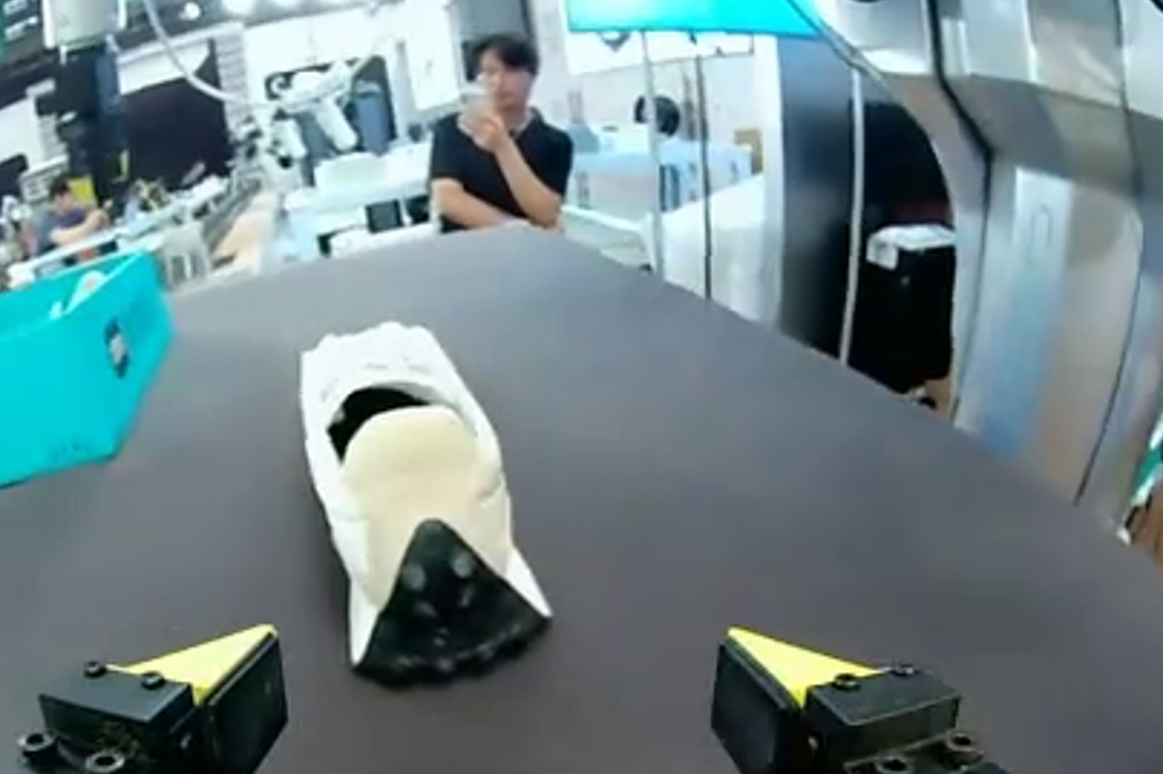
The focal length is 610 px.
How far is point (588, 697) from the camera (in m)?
0.238
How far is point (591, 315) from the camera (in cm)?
65.4
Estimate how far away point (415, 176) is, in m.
2.133
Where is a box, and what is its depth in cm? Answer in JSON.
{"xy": [33, 381], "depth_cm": 41.4}
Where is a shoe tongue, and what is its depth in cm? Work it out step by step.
Position in the image: (415, 467)
Edges: (360, 509), (499, 486)
Apparent span = √((499 - 360)² + (509 - 486)²) = 141 px
True span ≈ 5.5 cm
Depth = focal length · true span / apparent span = 610 · 5.5 / 141 = 23.8 cm
